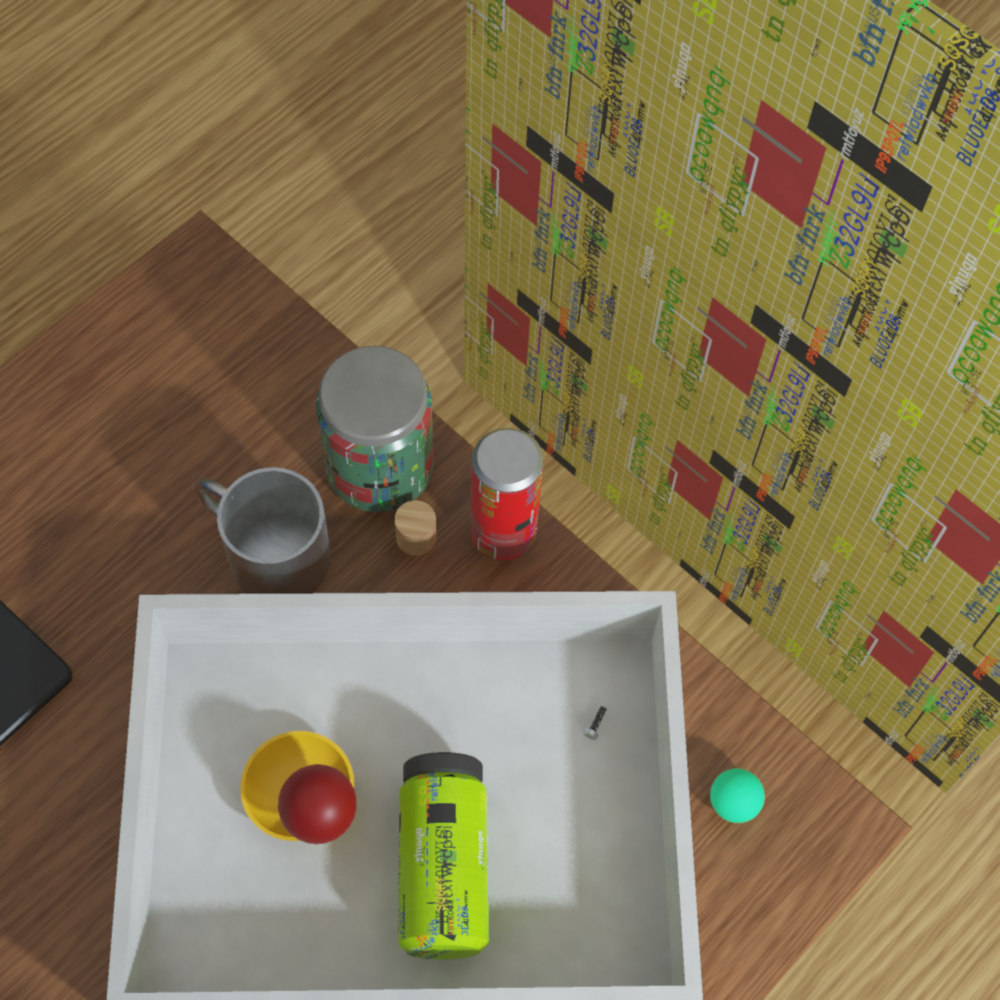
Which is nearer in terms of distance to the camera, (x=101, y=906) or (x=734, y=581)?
(x=101, y=906)

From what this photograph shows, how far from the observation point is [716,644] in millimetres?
2155

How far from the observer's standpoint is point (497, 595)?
4.199 ft

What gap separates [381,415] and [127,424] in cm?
25.8

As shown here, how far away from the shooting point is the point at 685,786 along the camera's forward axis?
121.9cm

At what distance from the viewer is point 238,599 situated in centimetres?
127.4

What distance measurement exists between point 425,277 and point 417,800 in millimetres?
1272

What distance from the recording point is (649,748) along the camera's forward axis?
1.306 m

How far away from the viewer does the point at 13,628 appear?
1327 mm

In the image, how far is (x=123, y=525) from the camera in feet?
4.529

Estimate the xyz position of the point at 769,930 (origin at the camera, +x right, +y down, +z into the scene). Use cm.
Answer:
(19.7, 31.4, 125.1)

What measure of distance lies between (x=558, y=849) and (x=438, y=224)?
1.328 metres

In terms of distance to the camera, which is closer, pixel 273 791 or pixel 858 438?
pixel 273 791

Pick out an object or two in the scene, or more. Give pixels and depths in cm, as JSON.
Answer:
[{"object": "cylinder", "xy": [415, 527], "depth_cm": 134.7}, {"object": "bolt", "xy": [595, 724], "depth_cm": 130.5}]

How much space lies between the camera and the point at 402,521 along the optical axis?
134.9cm

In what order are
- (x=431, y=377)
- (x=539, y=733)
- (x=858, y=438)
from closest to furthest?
(x=539, y=733) → (x=858, y=438) → (x=431, y=377)

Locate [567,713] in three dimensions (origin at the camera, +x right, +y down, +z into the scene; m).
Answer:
(0.052, 0.164, 1.316)

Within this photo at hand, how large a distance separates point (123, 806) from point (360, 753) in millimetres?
187
